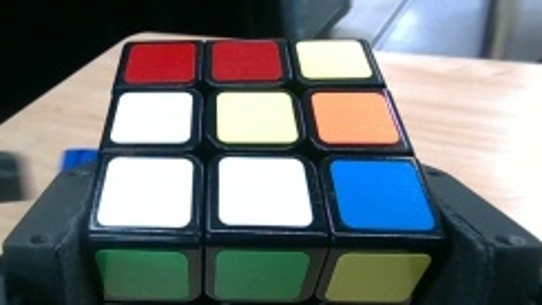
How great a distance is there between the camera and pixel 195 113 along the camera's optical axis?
0.09 metres

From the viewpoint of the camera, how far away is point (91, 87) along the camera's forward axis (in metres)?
0.55

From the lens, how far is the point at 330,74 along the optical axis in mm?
98

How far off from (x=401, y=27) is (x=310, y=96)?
198.3cm

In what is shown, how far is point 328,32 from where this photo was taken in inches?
78.20

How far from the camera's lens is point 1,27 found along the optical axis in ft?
3.41

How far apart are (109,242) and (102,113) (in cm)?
45.4

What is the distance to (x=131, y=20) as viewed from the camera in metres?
1.43

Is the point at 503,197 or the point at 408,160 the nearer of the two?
the point at 408,160

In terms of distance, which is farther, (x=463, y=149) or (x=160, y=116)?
(x=463, y=149)

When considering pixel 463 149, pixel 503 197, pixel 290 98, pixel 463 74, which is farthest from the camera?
pixel 463 74

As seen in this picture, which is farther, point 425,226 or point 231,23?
point 231,23

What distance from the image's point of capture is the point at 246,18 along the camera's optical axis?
144.3 cm

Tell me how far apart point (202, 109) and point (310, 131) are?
20mm

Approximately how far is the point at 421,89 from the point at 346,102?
1.248 feet

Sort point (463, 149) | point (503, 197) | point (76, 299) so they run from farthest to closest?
point (463, 149) → point (503, 197) → point (76, 299)

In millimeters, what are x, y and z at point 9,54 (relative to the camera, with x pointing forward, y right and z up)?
(1066, -613, 233)

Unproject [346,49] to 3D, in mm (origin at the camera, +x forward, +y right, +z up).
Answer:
(104, 15, 21)

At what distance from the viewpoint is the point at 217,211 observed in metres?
0.07

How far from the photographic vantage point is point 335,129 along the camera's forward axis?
8.6 centimetres

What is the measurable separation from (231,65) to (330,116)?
2.3 cm

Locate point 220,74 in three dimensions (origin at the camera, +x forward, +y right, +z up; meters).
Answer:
(0.094, -0.010, 0.015)
